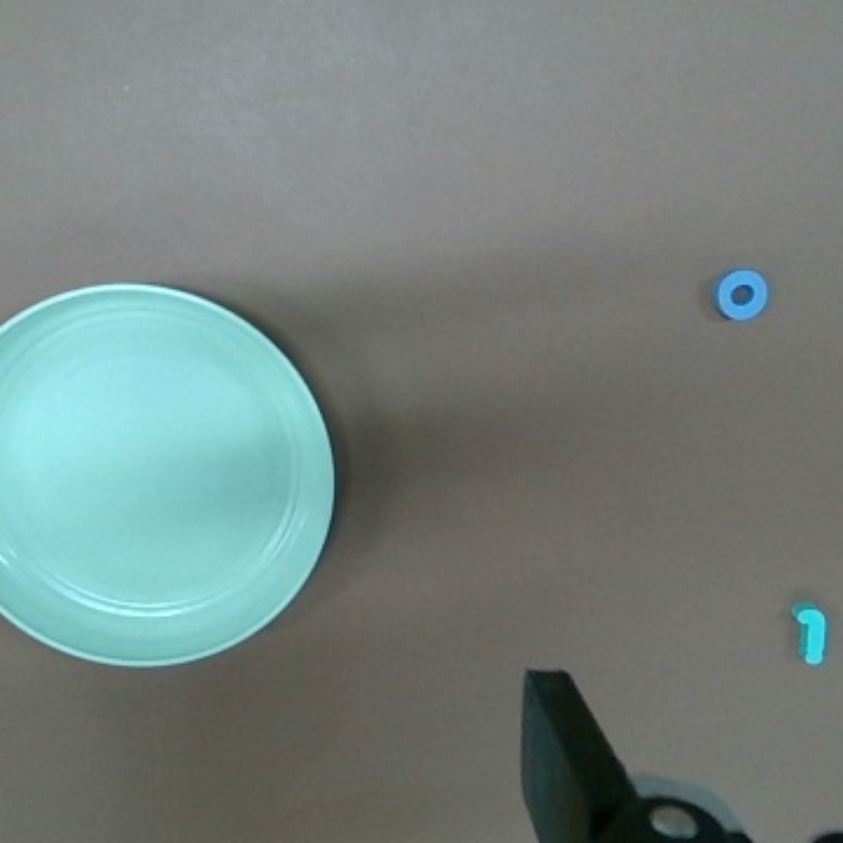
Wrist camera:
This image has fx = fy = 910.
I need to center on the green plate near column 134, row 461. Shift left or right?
Left, judging by the image.
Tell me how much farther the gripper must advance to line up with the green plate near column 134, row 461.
0.302 m ahead.
